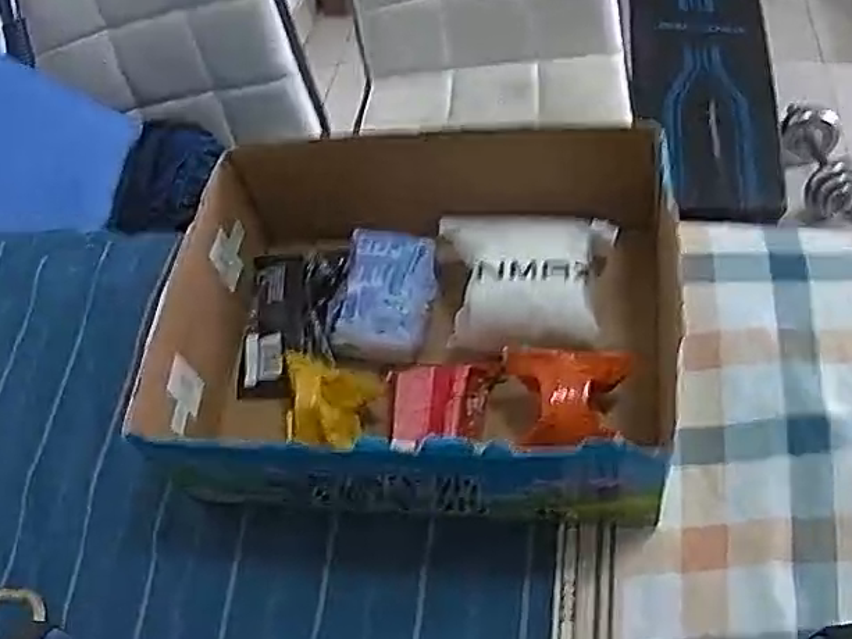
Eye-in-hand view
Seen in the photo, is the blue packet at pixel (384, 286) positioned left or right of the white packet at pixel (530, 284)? left
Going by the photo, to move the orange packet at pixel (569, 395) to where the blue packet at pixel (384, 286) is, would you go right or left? left
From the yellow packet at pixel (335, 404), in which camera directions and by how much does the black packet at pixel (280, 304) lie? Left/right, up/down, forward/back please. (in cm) left by 5.0, then up by 7.1, then forward by 7.4
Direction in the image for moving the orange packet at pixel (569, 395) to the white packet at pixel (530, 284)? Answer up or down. up
